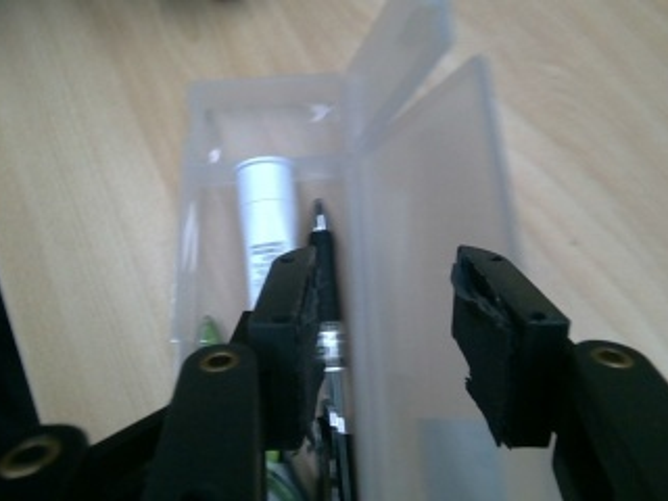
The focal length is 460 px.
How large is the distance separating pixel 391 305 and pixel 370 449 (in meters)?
0.06

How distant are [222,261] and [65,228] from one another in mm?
75

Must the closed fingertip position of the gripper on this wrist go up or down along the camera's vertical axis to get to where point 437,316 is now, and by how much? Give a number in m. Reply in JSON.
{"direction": "down", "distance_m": 0.021}

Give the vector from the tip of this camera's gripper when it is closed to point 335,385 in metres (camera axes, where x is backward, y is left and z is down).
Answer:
(-0.066, 0.012, 0.046)

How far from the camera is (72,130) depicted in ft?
0.73

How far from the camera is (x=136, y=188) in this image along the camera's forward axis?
0.697 feet

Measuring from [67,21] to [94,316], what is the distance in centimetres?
16.1

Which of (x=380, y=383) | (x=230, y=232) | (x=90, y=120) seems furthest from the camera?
(x=90, y=120)

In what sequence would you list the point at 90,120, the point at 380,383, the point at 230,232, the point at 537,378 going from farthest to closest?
the point at 90,120, the point at 230,232, the point at 380,383, the point at 537,378

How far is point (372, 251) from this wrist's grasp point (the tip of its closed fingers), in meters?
0.09

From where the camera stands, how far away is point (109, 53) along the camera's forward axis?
0.774 ft

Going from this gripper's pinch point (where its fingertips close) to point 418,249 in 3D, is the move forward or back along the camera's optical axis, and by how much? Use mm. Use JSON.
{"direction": "forward", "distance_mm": 86}

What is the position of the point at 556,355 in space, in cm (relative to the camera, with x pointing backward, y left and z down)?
(-6.9, -3.5, 1.6)

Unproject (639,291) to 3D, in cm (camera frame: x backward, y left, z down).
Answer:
(-18.8, -13.0, 1.7)

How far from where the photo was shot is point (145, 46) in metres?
0.24

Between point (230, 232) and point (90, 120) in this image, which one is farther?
point (90, 120)

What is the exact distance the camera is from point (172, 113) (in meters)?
0.22

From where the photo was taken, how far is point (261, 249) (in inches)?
7.55

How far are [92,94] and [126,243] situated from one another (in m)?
0.08

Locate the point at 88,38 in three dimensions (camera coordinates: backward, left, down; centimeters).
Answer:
(-23.9, 12.8, -11.1)

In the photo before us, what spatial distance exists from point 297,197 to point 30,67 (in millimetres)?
158

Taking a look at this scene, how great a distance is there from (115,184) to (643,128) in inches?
9.87

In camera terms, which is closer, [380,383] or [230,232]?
[380,383]

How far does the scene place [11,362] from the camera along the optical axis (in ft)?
0.77

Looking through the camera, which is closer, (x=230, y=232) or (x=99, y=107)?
(x=230, y=232)

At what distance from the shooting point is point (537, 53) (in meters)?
0.23

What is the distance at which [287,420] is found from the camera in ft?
0.24
